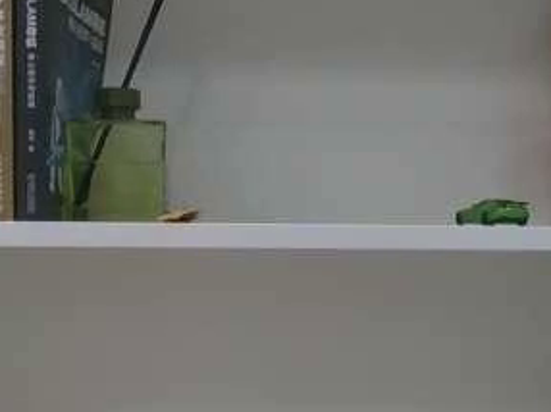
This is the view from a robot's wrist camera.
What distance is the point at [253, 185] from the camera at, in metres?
0.798 m

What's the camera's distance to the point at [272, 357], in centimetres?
79.5 cm

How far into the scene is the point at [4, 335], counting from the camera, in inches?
29.6 in

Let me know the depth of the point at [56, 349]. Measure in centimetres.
75.9 cm

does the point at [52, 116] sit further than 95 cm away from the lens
No

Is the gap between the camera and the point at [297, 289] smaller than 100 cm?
Yes

